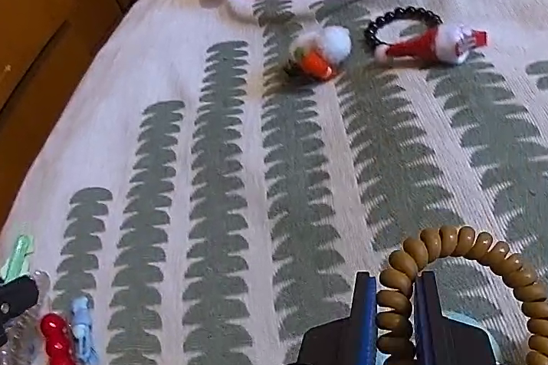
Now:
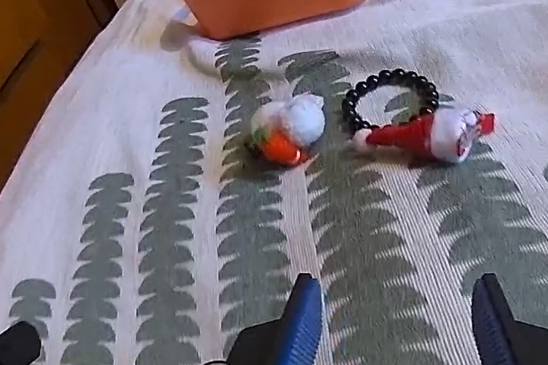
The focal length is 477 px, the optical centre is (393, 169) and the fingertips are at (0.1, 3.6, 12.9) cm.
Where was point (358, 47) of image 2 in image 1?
out of view
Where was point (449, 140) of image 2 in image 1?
[450, 44]
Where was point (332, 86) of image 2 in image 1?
[355, 22]
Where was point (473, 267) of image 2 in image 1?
[470, 130]
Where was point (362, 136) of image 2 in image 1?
[382, 50]
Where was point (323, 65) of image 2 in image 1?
[347, 7]
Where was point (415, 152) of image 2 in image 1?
[424, 58]
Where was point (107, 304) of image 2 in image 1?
[162, 197]
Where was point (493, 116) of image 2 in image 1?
[485, 33]
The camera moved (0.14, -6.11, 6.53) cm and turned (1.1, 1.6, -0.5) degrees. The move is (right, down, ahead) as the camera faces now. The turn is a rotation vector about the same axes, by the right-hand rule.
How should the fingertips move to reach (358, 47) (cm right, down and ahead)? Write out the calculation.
Match in image 1: out of view, so can't triangulate
Depth by eye ≈ 33.8 cm
Right of the camera ≈ -2.5 cm
Down from the camera ≈ -8.8 cm
Offset = (right, down, depth) − fingertips = (-2.5, -8.8, 33.8) − (0.1, 3.6, 12.9) = (-2.6, -12.4, 20.9) cm
Would closing now pinch that exact spot? no
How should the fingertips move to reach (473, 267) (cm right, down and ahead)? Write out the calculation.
Match in image 1: (470, 130)
Lens distortion: small
Corrected for the turn = (470, 130) rotated by (-1.1, -1.6, 0.5) degrees = (457, 140)
Shift in y = 140 − 267 = -127 px
Pixels from centre = 140 − 169 = -29 px
Depth = (focal length × move down − pixels from centre × move ahead) ÷ shift = (477 × (-6.11) − (-29) × 6.53) ÷ (-127) = (-2914.47 − (-189.37)) ÷ (-127) = -2725.1 ÷ (-127) = 21.5 cm
Right of the camera ≈ 3.7 cm
Down from the camera ≈ 4.6 cm
Offset = (right, down, depth) − fingertips = (3.7, 4.6, 21.5) − (0.1, 3.6, 12.9) = (3.6, 1.0, 8.6) cm
Would closing now pinch that exact spot? no
